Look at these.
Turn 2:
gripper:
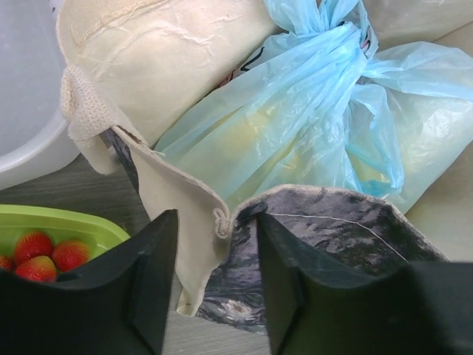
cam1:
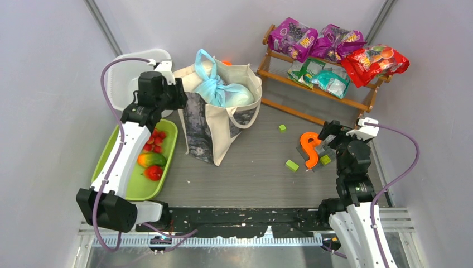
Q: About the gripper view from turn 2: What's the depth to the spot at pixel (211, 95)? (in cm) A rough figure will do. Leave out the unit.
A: 22
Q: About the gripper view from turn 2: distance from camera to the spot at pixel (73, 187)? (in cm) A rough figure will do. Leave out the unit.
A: 38
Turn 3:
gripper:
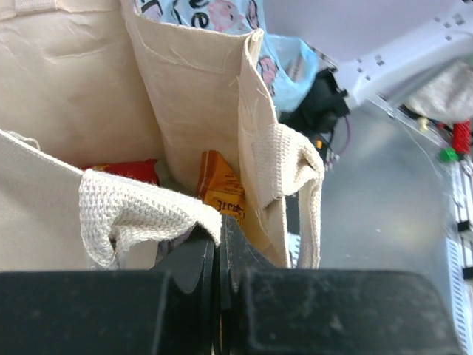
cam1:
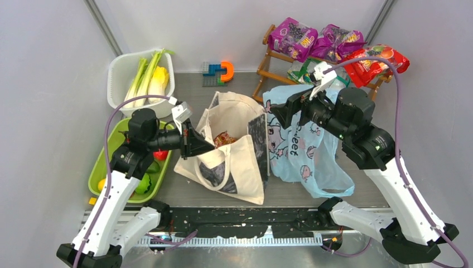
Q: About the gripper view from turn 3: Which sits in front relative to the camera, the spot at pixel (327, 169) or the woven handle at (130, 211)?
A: woven handle at (130, 211)
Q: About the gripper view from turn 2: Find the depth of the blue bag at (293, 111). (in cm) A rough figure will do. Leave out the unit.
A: 22
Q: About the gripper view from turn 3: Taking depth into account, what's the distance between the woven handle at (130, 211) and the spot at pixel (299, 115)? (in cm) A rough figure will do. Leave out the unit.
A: 52
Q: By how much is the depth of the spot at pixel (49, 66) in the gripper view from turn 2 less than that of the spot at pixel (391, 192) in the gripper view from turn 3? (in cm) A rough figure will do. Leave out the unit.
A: 31
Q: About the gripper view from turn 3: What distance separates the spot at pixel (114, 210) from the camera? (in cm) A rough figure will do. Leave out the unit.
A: 10
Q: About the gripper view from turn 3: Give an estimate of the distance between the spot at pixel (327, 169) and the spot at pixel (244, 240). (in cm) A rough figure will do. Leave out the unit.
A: 58
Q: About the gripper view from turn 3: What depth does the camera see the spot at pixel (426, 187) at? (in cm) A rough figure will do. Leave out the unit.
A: 78
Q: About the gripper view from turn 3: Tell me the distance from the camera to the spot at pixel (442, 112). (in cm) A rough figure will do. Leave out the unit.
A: 85
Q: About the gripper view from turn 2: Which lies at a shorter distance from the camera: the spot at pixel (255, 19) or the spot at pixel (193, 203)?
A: spot at pixel (193, 203)
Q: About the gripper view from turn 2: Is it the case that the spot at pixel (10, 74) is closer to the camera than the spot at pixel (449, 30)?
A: no
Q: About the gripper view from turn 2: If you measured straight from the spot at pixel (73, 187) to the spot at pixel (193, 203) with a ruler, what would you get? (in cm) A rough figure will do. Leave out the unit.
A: 30
